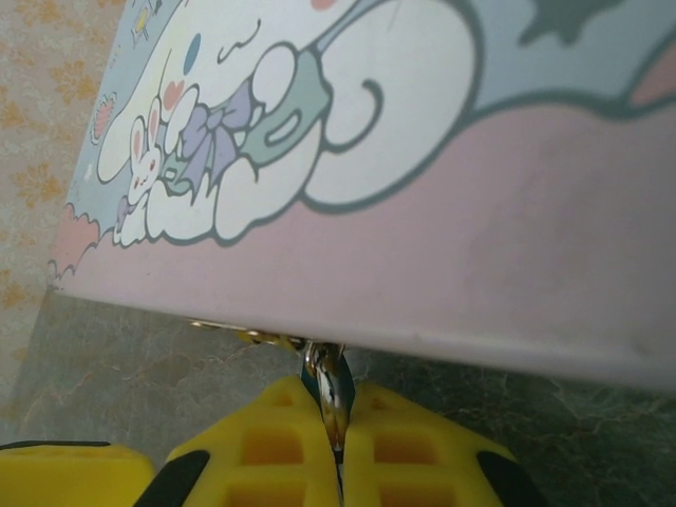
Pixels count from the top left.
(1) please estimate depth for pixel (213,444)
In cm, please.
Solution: That's 6.6 cm.
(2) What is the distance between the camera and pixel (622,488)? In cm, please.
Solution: Depth: 7.5 cm.
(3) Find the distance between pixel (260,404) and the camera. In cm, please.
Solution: I'd say 8.0 cm.
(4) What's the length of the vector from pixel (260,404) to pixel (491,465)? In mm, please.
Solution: Best guess: 43 mm.
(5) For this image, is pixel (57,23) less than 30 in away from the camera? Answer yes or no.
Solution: yes
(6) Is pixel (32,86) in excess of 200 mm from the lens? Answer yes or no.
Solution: yes
